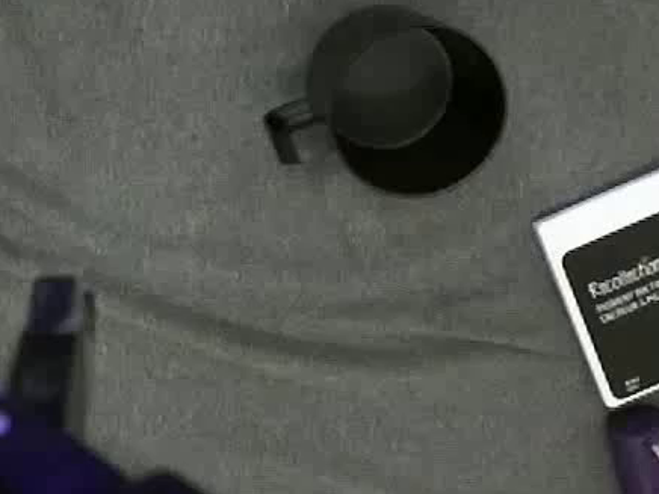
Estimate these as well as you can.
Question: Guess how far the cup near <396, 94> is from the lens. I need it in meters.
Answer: 0.588 meters

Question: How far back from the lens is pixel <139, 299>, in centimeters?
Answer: 64.1 centimeters

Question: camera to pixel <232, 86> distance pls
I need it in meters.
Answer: 0.610 meters

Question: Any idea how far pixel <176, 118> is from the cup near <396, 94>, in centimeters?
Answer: 12.3 centimeters

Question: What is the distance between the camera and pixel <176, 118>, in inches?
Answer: 24.1 inches

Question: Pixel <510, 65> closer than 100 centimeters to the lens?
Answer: Yes

